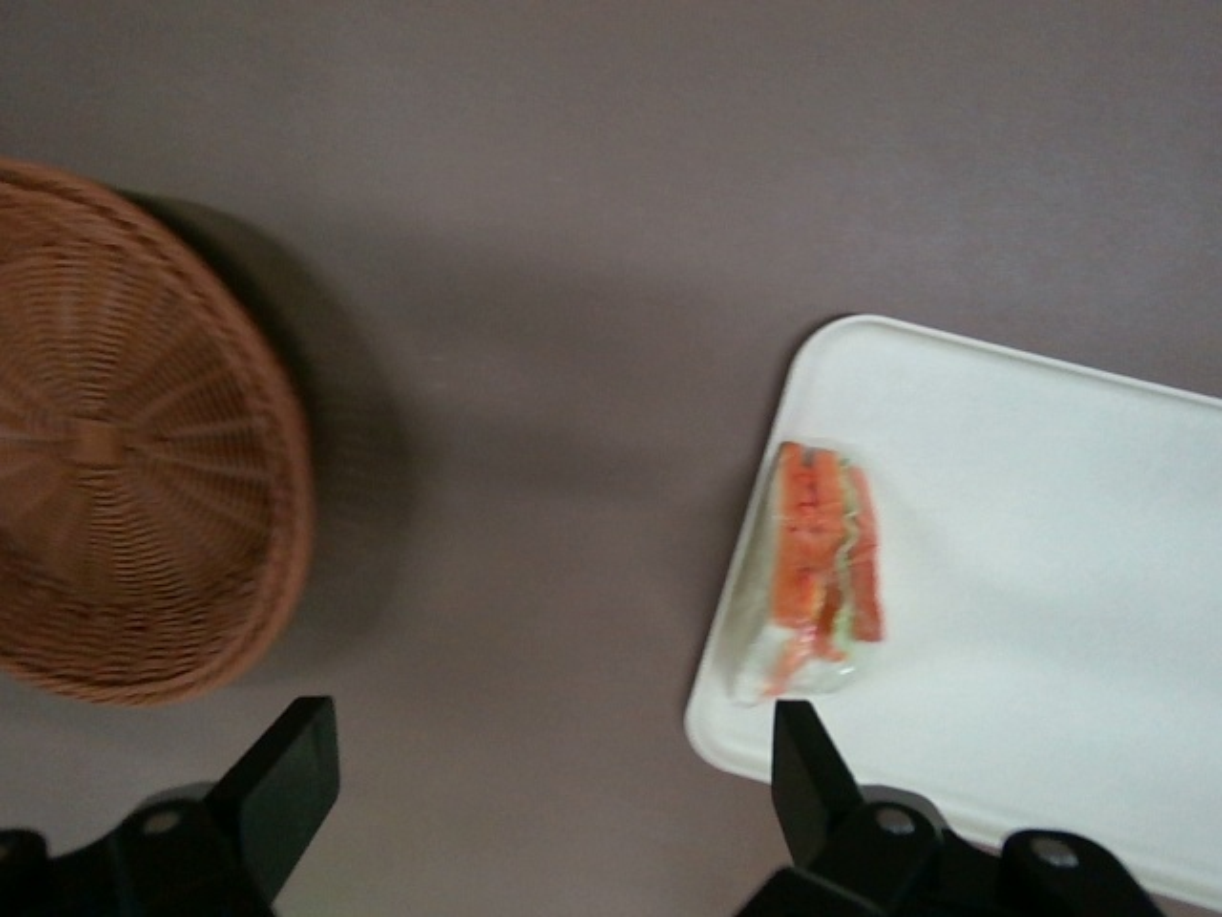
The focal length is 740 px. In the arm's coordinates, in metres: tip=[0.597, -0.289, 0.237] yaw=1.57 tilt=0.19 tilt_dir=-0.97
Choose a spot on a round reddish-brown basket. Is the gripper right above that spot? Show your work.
Round reddish-brown basket: pixel (159, 491)
Where the gripper would land: (659, 449)
Offset right in the picture ≈ -0.287 m
Offset up in the picture ≈ -0.029 m
Picture right, in the arm's axes = (cos(yaw), sin(yaw)) = (cos(1.57), sin(1.57)) = (0.001, 1.000)
Picture up, in the arm's axes = (-sin(yaw), cos(yaw)) = (-1.000, 0.001)
Move = offset right × picture right + offset up × picture up = -0.287 × (0.001, 1.000) + (-0.029) × (-1.000, 0.001) = (0.029, -0.287) m
New position = tip + move = (0.597, -0.289) + (0.029, -0.287) = (0.626, -0.576) m
Length of the move = √(0.029² + (-0.287)²) = 0.288 m
Lined up (within 0.02 m)? 0.288 ≥ 0.02, so no
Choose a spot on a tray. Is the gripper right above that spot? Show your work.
Tray: pixel (1041, 686)
Where the gripper would land: (659, 449)
Offset right in the picture ≈ 0.204 m
Offset up in the picture ≈ -0.126 m
Picture right, in the arm's axes = (cos(yaw), sin(yaw)) = (cos(1.57), sin(1.57)) = (0.001, 1.000)
Picture up, in the arm's axes = (-sin(yaw), cos(yaw)) = (-1.000, 0.001)
Move = offset right × picture right + offset up × picture up = 0.204 × (0.001, 1.000) + (-0.126) × (-1.000, 0.001) = (0.126, 0.204) m
New position = tip + move = (0.597, -0.289) + (0.126, 0.204) = (0.723, -0.085) m
Length of the move = √(0.126² + 0.204²) = 0.240 m
Lined up (within 0.02 m)? 0.240 ≥ 0.02, so no
